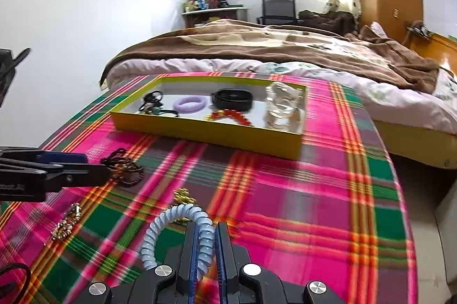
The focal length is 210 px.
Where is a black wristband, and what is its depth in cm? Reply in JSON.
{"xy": [226, 99], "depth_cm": 30.0}
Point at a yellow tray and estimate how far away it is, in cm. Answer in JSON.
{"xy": [272, 142], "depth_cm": 21.2}
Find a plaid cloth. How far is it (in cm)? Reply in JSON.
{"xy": [326, 217], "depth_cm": 16.1}
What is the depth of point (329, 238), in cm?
14.7
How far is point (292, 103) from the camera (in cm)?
24.3
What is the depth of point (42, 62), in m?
0.937
